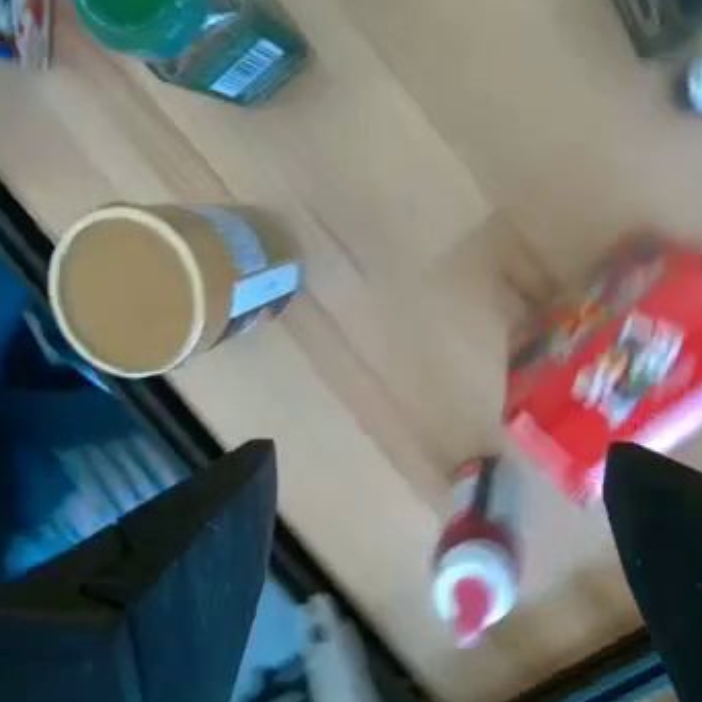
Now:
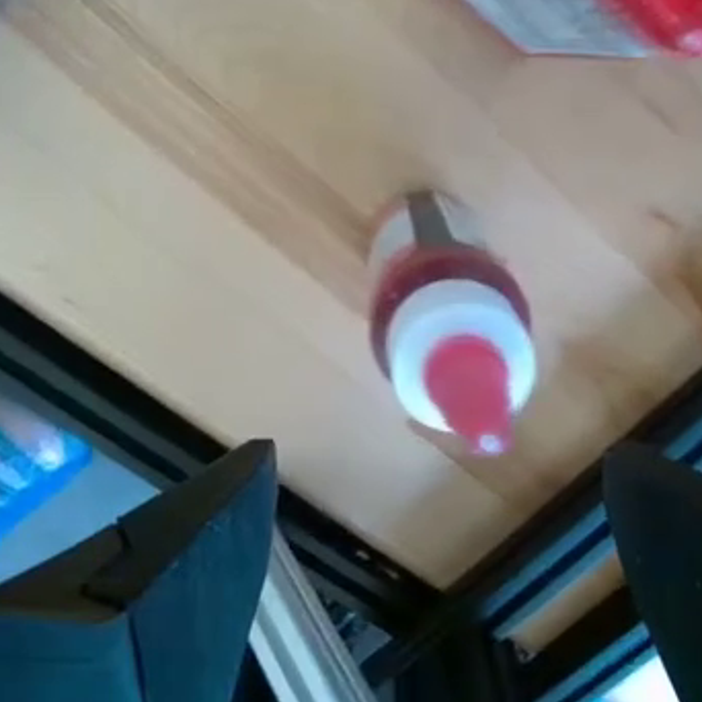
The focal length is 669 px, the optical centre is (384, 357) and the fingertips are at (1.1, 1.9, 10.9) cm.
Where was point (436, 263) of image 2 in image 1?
[476, 530]
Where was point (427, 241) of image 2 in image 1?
[476, 510]
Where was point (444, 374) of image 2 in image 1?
[463, 596]
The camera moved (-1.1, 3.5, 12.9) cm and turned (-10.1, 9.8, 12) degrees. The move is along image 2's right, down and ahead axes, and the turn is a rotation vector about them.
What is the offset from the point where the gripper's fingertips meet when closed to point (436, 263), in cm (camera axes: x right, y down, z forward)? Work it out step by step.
Same point in image 1: (476, 530)
Lens distortion: small
With the camera's turn undone = (476, 530) rotated by (10.1, -9.8, -12) degrees = (381, 398)
Disparity in y = 398 − 263 = 135 px
Pixels from centre = 398 − 357 = 41 px
Depth = (focal length × move down − pixels from centre × move ahead) / disparity = (669 × 3.5 − 41 × 12.9) / 135 = (2341.5 − 528.9) / 135 = 1812.6 / 135 = 13.4 cm
Right of the camera = (x − centre x) × depth / focal length = (436 − 384) × 13.4 / 669 = 1.0 cm
Down from the camera = (y − centre y) × depth / focal length = (263 − 357) × 13.4 / 669 = -1.9 cm
Offset = (right, down, depth) − fingertips = (1.0, -1.9, 13.4) − (1.1, 1.9, 10.9) = (-0.1, -3.8, 2.5) cm
Between the fingers? no
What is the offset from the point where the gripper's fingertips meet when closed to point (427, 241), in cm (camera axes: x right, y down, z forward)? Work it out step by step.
Same point in image 1: (476, 510)
Lens distortion: small
With the camera's turn undone = (476, 510) rotated by (10.1, -9.8, -12) degrees = (377, 379)
Disparity in y = 379 − 241 = 138 px
Pixels from centre = 379 − 357 = 22 px
Depth = (focal length × move down − pixels from centre × move ahead) / disparity = (669 × 3.5 − 22 × 12.9) / 138 = (2341.5 − 283.8) / 138 = 2057.7 / 138 = 14.9 cm
Right of the camera = (x − centre x) × depth / focal length = (427 − 384) × 14.9 / 669 = 1.0 cm
Down from the camera = (y − centre y) × depth / focal length = (241 − 357) × 14.9 / 669 = -2.6 cm
Offset = (right, down, depth) − fingertips = (1.0, -2.6, 14.9) − (1.1, 1.9, 10.9) = (-0.1, -4.5, 4.0) cm
Between the fingers? no
